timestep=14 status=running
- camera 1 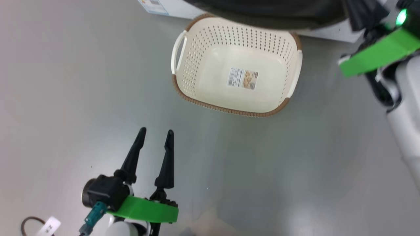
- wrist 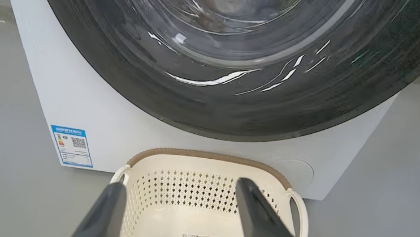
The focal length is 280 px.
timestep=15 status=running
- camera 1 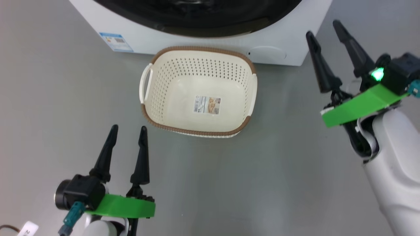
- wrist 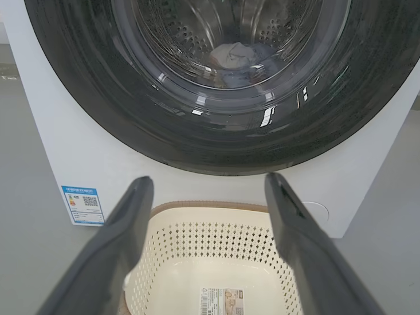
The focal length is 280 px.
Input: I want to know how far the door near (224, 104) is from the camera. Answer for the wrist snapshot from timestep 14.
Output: The camera is 41.7 cm from the door near (224, 104).
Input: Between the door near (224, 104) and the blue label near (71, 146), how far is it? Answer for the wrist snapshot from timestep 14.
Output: Roughly 33.0 cm.
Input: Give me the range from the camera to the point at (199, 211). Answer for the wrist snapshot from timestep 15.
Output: The camera is 52.2 cm from the point at (199, 211).
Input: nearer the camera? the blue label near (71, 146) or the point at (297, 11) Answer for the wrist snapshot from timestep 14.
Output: The point at (297, 11), I think.
